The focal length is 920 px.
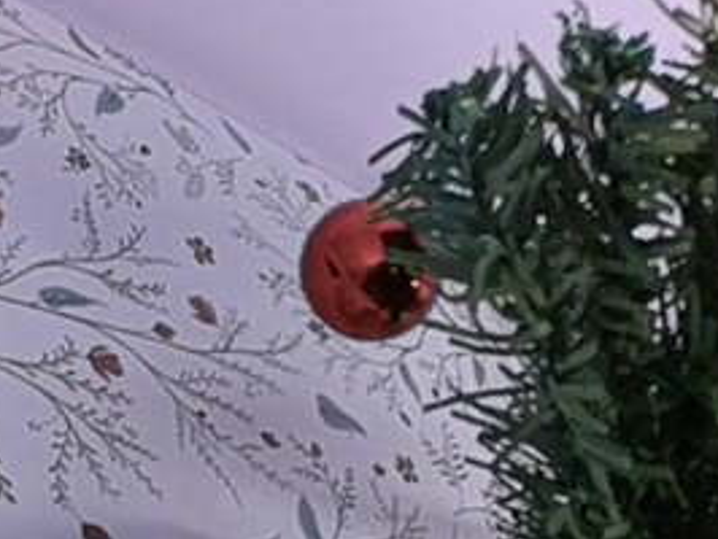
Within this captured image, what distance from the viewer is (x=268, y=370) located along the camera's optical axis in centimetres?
39.8

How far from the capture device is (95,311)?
336 millimetres

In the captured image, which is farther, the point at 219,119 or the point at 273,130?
the point at 273,130

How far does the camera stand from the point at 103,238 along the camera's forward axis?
370 mm

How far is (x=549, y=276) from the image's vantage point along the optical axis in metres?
0.146

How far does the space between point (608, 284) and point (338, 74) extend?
0.456 meters

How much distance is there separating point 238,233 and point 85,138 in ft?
0.305

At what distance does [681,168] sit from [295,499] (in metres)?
0.250

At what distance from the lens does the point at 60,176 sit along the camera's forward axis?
1.228 feet

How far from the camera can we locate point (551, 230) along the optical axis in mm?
147

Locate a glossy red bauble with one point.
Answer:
(368, 270)

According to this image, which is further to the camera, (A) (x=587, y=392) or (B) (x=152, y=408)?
(B) (x=152, y=408)

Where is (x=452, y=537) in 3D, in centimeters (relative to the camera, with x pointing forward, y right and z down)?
(42.6, 4.5, 12.8)

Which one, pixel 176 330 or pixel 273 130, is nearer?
pixel 176 330

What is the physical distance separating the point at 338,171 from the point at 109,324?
12.69 inches

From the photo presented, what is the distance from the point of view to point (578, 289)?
0.145 m

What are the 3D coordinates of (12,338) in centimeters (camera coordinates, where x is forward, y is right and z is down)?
(29.4, -11.6, 2.1)

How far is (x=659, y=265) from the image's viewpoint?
14.3 centimetres
